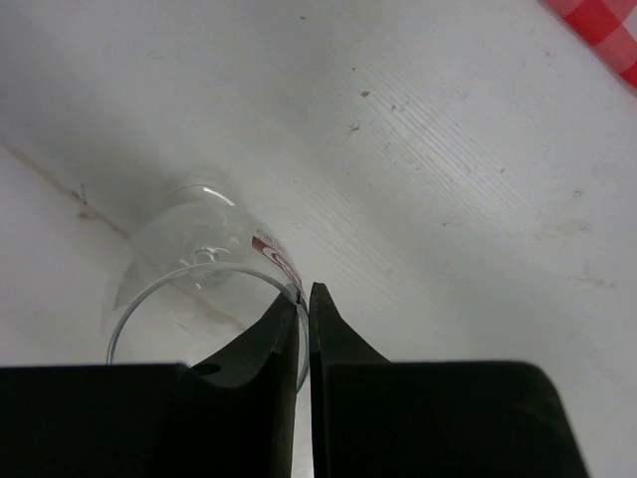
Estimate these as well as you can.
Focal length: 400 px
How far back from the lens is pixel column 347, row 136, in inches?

12.1 in.

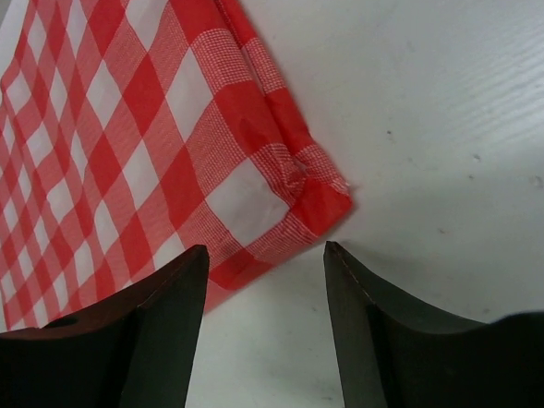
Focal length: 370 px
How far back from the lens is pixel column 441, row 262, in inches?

5.2 in.

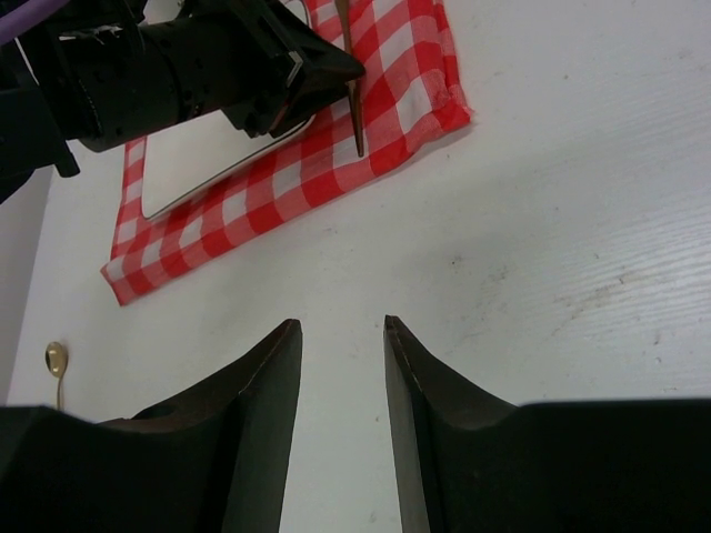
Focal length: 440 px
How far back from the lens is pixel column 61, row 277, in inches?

25.3 in.

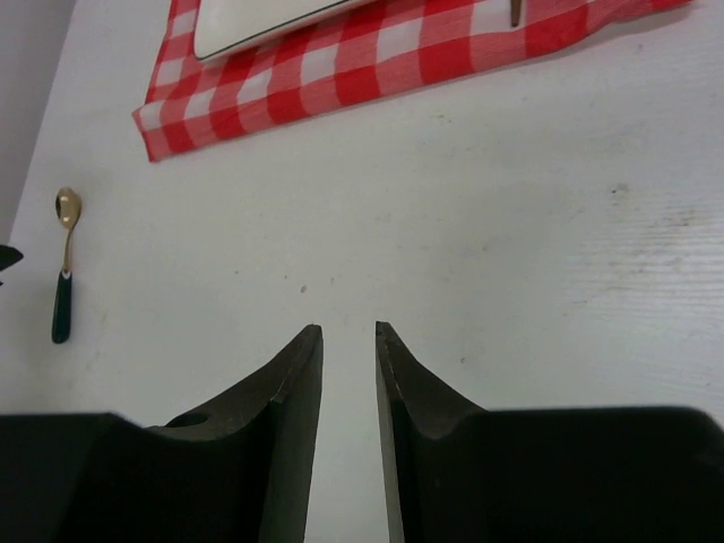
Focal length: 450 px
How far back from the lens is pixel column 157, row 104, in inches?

16.4 in.

